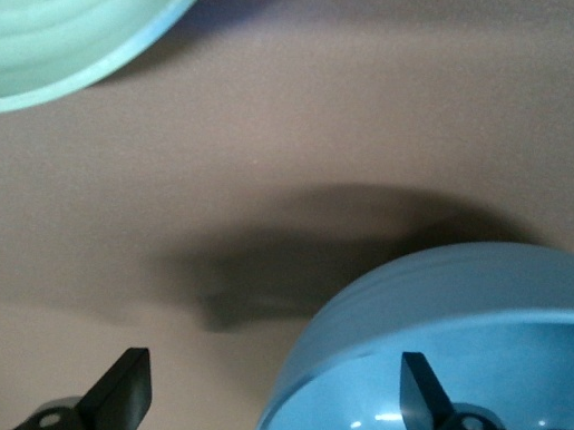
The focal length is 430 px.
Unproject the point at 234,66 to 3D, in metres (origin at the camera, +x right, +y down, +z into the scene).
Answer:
(-0.014, -0.041, 0.118)

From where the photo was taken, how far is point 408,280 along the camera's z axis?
4.05 inches

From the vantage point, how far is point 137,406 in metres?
0.143

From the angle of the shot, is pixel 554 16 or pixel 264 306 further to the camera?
pixel 264 306

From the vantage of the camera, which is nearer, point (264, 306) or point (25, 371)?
point (264, 306)

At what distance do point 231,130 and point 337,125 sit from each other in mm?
31

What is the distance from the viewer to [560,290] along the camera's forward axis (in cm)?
8.5

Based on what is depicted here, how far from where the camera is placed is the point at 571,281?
8.8 cm

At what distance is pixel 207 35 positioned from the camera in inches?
4.50

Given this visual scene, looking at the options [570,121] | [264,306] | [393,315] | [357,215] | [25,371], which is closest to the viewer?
[393,315]

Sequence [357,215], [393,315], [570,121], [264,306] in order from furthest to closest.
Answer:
[264,306] → [357,215] → [570,121] → [393,315]

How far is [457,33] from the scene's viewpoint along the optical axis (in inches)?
4.15

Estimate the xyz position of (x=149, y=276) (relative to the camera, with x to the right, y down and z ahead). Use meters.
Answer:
(-0.052, 0.024, 0.167)

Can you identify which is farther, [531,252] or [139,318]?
[139,318]

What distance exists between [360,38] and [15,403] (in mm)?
251

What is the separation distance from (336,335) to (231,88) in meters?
0.072

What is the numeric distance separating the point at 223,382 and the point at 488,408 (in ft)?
0.369

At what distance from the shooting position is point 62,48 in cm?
10.5

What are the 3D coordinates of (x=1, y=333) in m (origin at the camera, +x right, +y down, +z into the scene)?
(-0.129, 0.054, 0.200)

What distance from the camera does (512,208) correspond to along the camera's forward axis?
0.130m

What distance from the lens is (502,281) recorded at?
90 millimetres

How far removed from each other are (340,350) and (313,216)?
2.19 inches

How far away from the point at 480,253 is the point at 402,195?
3.5 cm
